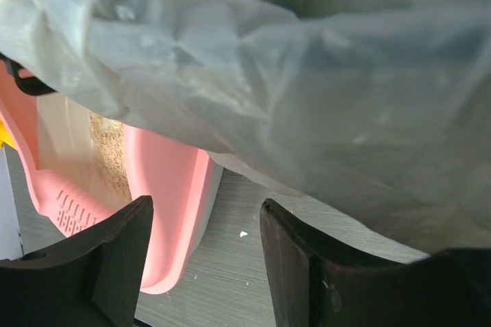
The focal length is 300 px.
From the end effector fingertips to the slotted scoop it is 11.9 inches.
